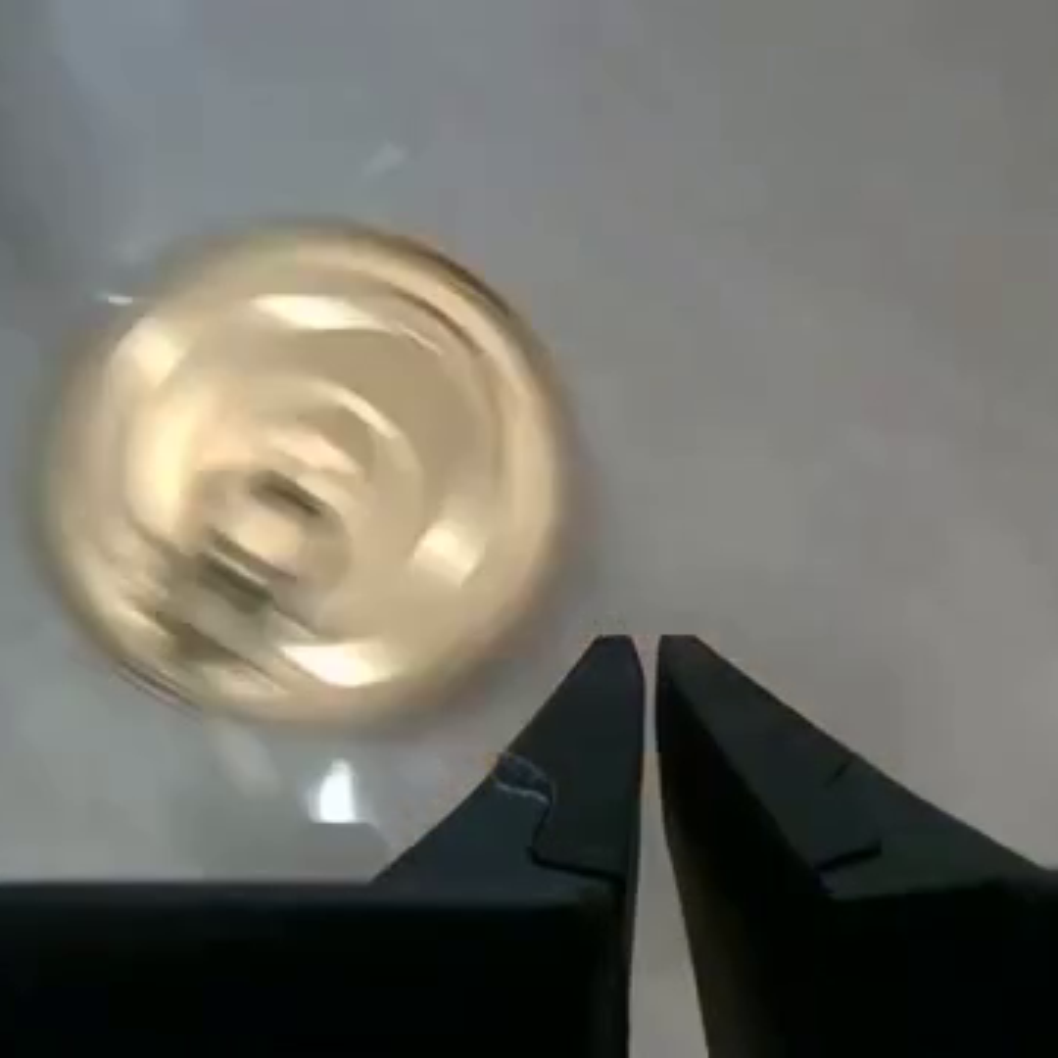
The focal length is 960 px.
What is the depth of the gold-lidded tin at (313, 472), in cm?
20.2
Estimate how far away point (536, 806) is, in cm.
6.7
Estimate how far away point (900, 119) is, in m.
0.237
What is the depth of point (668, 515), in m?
0.204
